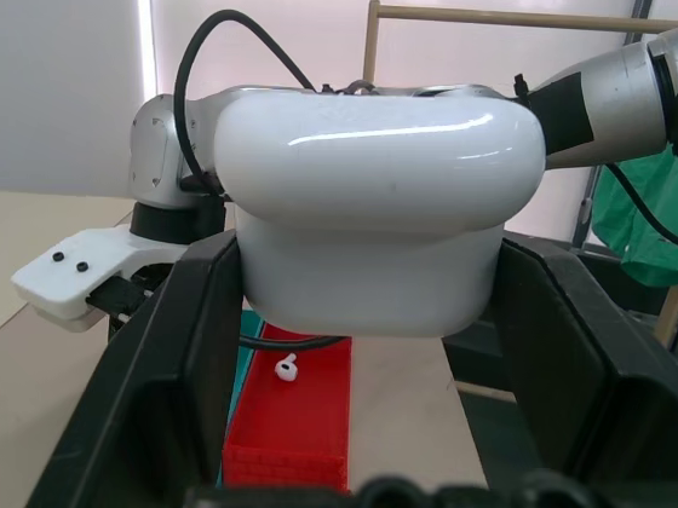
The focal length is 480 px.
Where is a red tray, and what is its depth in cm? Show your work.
Location: (287, 438)
Edge pixels: (236, 411), (348, 414)
Span in the image = √((348 − 236)² + (414 − 411)²) = 112 px
Physical span ≈ 7.5 cm
Depth = focal length × physical span / span in the image = 480 × 7.5 / 112 = 32.1 cm
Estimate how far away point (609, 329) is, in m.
0.063
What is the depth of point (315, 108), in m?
0.077
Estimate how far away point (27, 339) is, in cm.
38.5
